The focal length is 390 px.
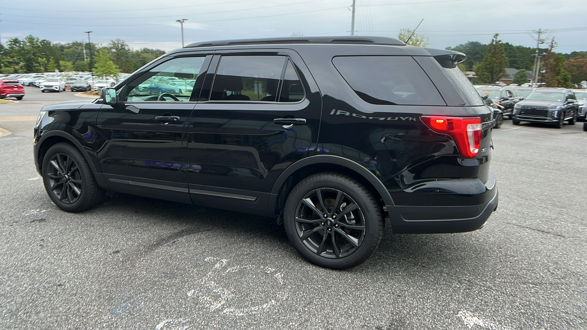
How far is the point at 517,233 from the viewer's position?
4.05 m

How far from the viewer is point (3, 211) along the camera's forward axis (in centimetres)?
448

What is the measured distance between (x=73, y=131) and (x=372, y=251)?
136 inches

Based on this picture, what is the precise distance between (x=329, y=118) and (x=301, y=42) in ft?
2.64

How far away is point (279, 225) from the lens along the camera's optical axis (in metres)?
4.15

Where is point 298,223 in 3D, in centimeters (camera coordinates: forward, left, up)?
(327, -5, -50)

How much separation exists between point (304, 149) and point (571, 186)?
541 centimetres

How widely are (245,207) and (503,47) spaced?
65.9 metres

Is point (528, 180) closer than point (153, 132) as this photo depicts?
No

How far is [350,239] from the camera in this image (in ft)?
10.0

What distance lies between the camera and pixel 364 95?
2.95 metres

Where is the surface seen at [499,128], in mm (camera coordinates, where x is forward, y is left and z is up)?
(16297, -8700, 1529)

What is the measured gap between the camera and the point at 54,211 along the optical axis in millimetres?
4520

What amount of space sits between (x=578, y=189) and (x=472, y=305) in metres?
4.71

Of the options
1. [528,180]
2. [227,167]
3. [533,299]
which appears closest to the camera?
[533,299]

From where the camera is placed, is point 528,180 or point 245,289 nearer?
point 245,289

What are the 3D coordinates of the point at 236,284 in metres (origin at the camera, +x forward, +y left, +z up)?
(2.93, 0.44, -0.91)

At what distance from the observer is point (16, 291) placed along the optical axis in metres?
2.80

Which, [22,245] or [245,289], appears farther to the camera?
[22,245]

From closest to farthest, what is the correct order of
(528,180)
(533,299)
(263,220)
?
(533,299)
(263,220)
(528,180)

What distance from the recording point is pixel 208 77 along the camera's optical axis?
3.60 meters

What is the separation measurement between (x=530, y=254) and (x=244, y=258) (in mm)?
2618

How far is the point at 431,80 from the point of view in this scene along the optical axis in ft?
9.24
